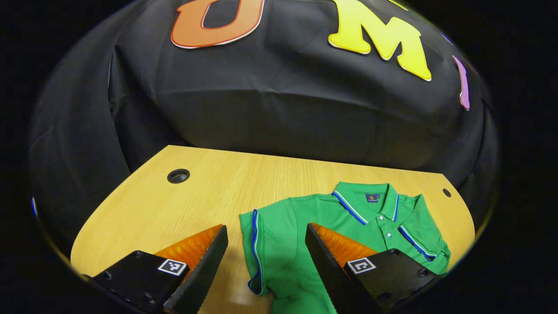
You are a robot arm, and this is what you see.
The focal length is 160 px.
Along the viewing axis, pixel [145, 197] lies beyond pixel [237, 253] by 52mm.
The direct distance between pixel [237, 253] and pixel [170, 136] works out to 453mm.
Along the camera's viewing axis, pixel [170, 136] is 431mm out.
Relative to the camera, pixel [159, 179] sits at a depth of 282mm.
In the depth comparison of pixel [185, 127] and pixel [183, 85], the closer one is pixel [183, 85].
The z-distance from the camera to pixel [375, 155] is 426mm.
